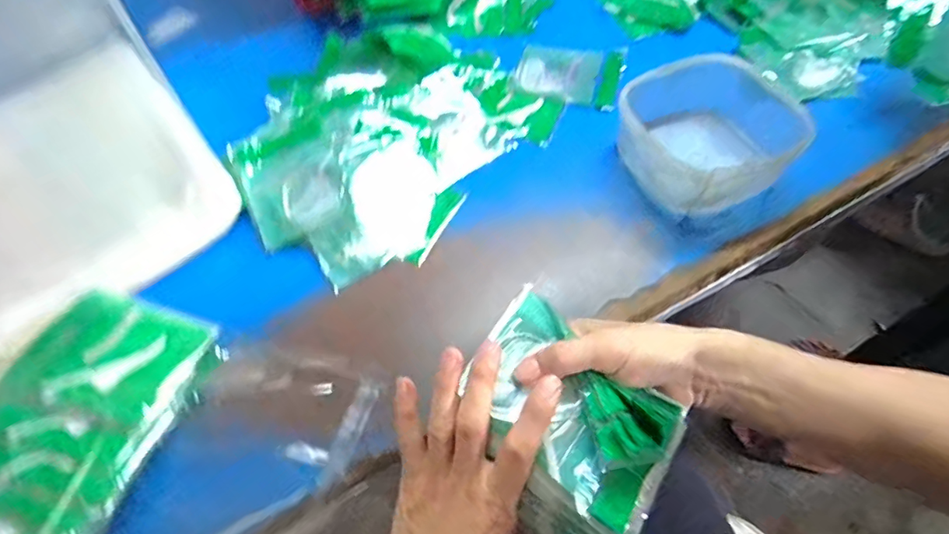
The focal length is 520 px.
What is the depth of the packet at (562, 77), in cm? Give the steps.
Edges: (513, 74), (619, 80)
True size ≈ 13.6 cm
Apparent size = √((619 − 513)² + (80 − 74)²) = 106 px
Distance from the camera = focal length × true size / apparent size = 520 × 13.6 / 106 = 66.7 cm
